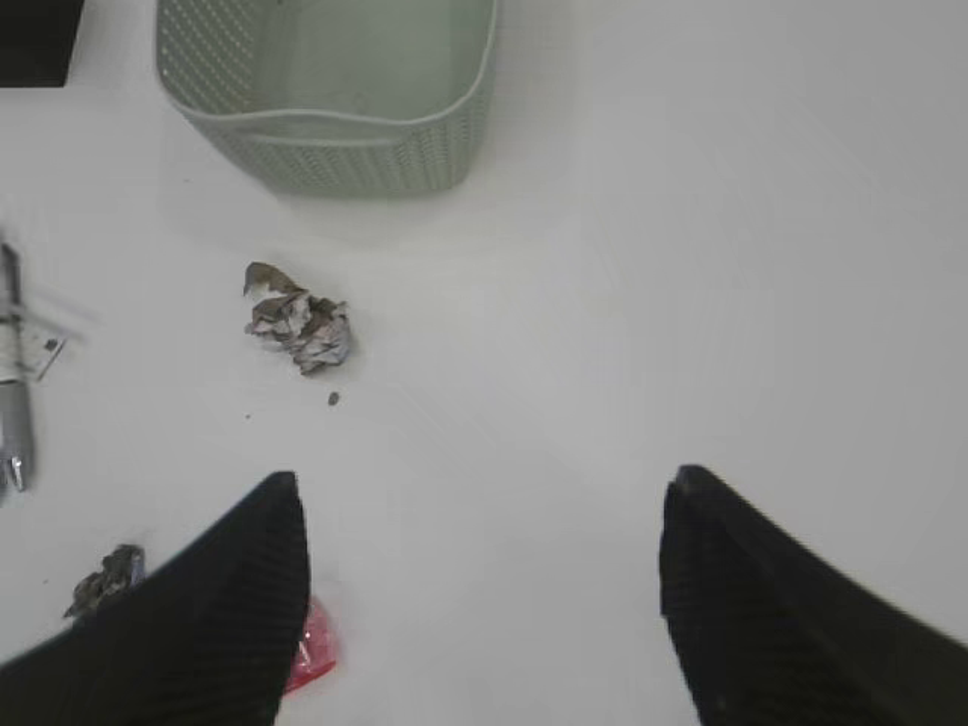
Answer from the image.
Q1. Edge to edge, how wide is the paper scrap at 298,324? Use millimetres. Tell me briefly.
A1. Probably around 32 millimeters.

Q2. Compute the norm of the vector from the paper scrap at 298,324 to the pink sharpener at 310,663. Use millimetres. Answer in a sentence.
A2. I get 155 millimeters.

